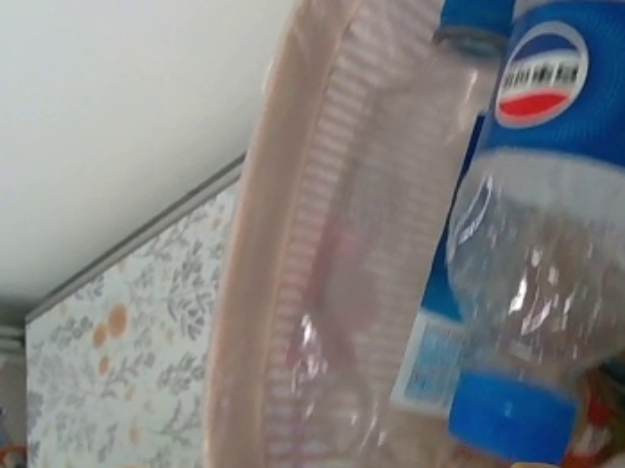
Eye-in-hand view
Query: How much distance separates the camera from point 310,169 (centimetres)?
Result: Its depth is about 24.8 centimetres.
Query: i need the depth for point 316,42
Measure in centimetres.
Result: I'd say 23.6 centimetres.
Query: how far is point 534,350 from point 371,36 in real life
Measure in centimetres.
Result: My estimate is 12.5 centimetres.
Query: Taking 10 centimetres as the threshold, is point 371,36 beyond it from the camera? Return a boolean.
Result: true
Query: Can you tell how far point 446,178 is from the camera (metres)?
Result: 0.289 metres or so.
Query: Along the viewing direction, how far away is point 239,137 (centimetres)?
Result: Roughly 73.6 centimetres from the viewpoint.
